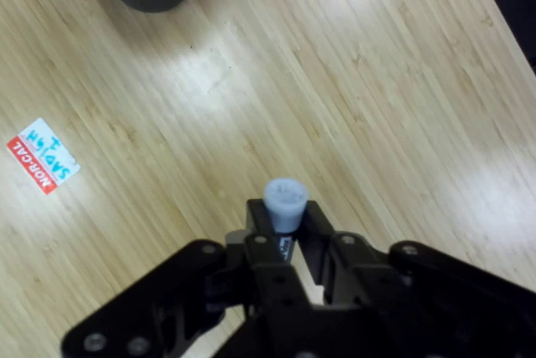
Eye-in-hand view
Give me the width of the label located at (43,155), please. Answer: Around 5.1 centimetres, I'd say.
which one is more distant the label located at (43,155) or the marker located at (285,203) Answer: The label is more distant.
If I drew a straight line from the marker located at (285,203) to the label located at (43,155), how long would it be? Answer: ~21.7 centimetres
